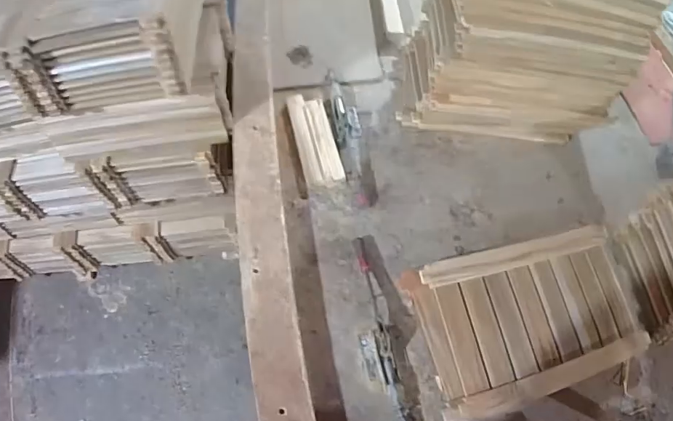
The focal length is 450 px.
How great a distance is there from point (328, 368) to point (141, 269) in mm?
1139

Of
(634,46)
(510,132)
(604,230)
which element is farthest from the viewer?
(510,132)

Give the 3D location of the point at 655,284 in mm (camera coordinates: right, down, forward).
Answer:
(711, 179, 813)

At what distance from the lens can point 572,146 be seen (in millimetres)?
1052

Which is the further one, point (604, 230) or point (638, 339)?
point (604, 230)

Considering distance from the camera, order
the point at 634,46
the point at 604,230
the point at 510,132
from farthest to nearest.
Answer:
1. the point at 510,132
2. the point at 604,230
3. the point at 634,46

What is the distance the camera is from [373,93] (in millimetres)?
1082

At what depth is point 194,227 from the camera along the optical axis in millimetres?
1381

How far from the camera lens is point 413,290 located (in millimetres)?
835

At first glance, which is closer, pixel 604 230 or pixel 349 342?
pixel 349 342

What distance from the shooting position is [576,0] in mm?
679

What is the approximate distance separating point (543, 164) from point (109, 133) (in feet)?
3.347

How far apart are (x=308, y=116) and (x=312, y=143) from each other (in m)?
0.077

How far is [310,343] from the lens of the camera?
0.798 metres

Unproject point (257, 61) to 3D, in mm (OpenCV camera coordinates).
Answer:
(-205, -369, 1073)

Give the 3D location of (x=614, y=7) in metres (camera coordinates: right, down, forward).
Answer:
(0.532, -0.390, 0.679)

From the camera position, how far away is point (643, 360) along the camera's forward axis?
752mm

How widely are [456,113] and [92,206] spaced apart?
0.997m

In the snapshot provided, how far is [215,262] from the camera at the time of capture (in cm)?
163.9

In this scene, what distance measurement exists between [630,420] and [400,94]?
0.939 metres

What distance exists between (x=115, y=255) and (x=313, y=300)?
917 mm

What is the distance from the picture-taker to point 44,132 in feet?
2.818

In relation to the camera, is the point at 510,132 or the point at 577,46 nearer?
the point at 577,46
